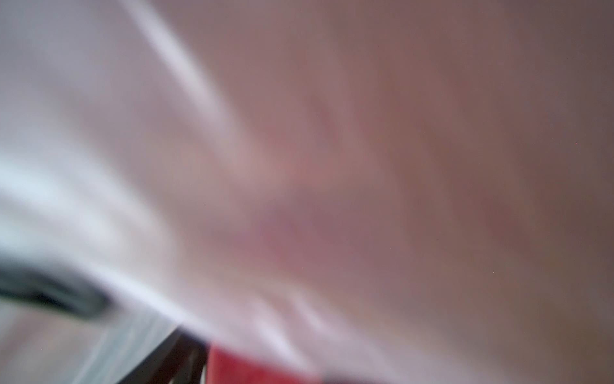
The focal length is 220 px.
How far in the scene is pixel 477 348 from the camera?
0.089 meters

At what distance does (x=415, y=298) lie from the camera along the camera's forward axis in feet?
0.299

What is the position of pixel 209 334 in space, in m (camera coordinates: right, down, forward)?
(-0.051, 0.069, 0.116)

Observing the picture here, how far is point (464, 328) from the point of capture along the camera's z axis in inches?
3.50

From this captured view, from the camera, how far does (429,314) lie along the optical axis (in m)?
0.090

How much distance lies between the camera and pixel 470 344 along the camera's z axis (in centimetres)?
9.1

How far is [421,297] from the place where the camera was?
0.299 feet

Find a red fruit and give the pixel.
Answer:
(251, 367)

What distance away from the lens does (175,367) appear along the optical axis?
7.1cm

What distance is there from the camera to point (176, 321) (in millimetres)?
117
